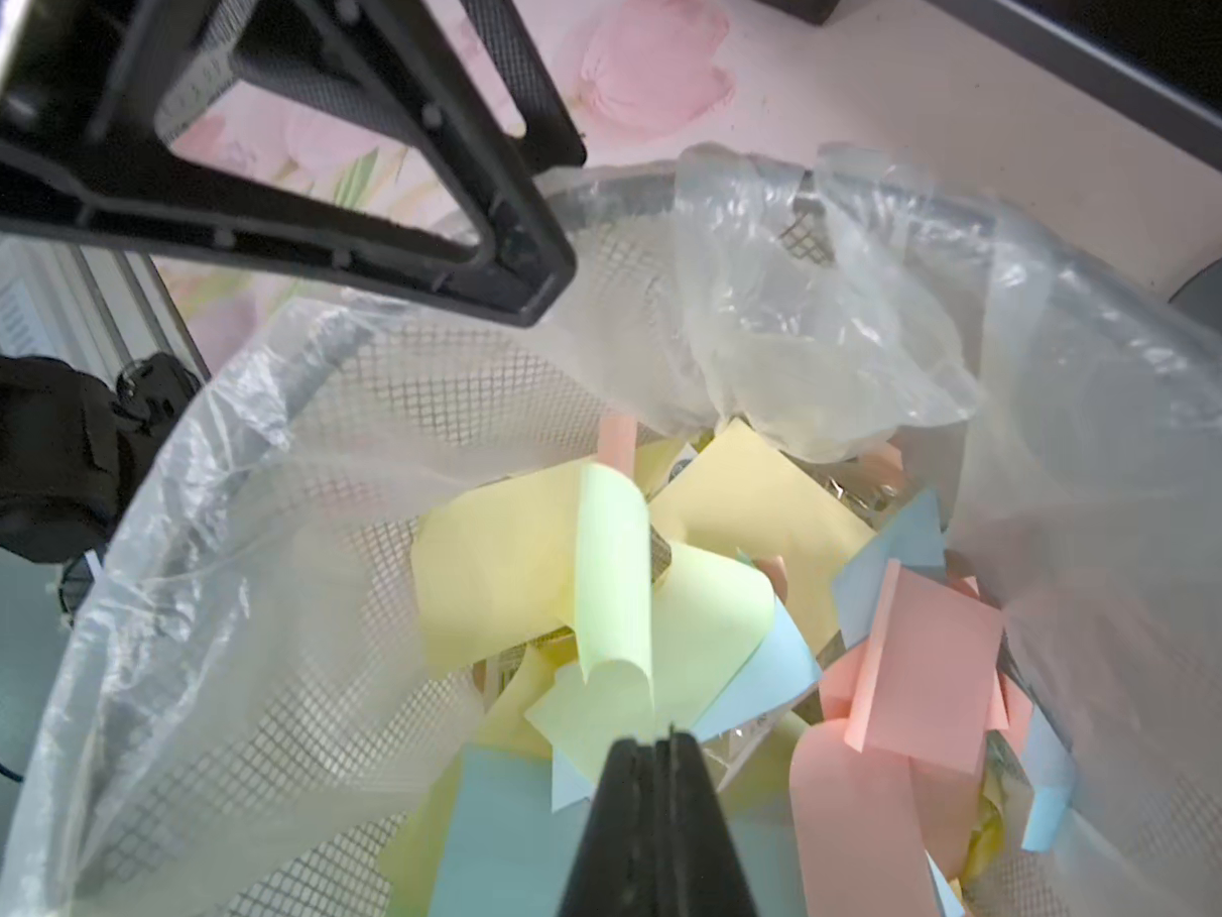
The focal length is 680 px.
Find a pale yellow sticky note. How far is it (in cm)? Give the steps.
Pixel: (496, 542)
Opposite edges: (486, 486), (528, 638)
Size in pixels = √((528 - 486)² + (638 - 486)²) = 158 px
Actual size ≈ 4.8 cm
Distance from the camera = focal length · actual size / size in pixels = 680 · 4.8 / 158 = 20.7 cm
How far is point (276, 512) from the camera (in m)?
0.153
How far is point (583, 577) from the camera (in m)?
0.203
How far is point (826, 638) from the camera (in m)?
0.213
